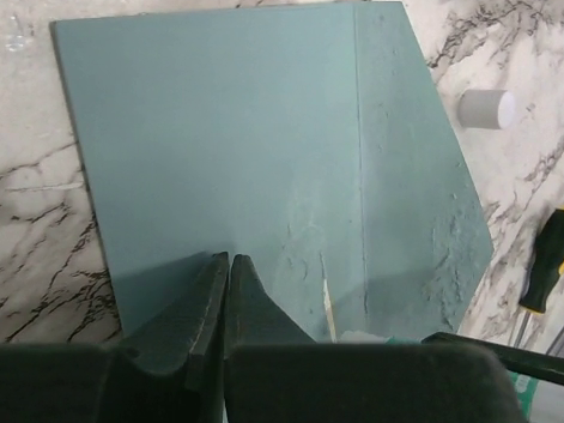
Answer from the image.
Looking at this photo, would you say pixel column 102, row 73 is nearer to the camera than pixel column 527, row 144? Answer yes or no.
yes
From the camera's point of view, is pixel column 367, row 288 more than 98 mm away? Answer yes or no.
yes
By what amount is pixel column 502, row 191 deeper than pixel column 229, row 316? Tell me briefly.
Something like 217 mm.
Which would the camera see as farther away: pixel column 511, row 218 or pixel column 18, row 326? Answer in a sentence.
Pixel column 511, row 218 is the more distant one.
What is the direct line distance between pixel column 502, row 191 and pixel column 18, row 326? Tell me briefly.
Approximately 290 mm.
